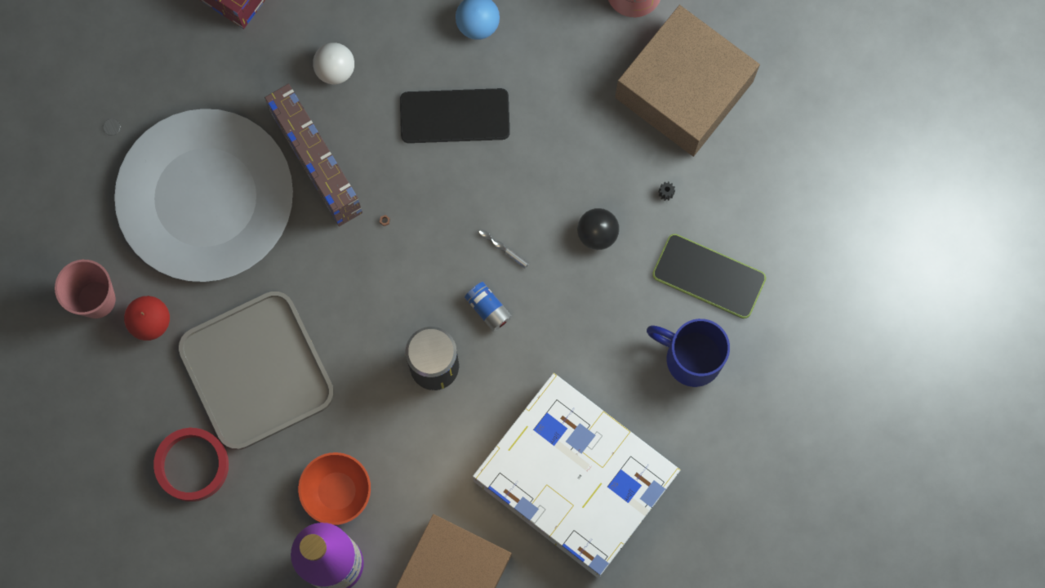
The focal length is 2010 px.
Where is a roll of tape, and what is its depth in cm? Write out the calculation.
Location: (164, 452)
Edge pixels: (164, 438), (216, 490)
Apparent size = √((216 - 164)² + (490 - 438)²) = 74 px
True size ≈ 9.8 cm
Distance = focal length · true size / apparent size = 2010 · 9.8 / 74 = 266.2 cm
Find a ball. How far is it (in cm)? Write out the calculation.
Location: (477, 18)
Edge pixels: (455, 20), (499, 20)
Apparent size = 499 - 455 = 44 px
True size ≈ 5.9 cm
Distance = focal length · true size / apparent size = 2010 · 5.9 / 44 = 269.5 cm
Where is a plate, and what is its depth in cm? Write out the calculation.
Location: (203, 195)
Edge pixels: (141, 258), (266, 132)
Apparent size = √((266 - 141)² + (258 - 132)²) = 177 px
True size ≈ 24.0 cm
Distance = focal length · true size / apparent size = 2010 · 24.0 / 177 = 272.5 cm
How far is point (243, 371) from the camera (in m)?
2.695
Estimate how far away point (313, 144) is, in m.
2.670
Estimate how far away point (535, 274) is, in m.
2.726
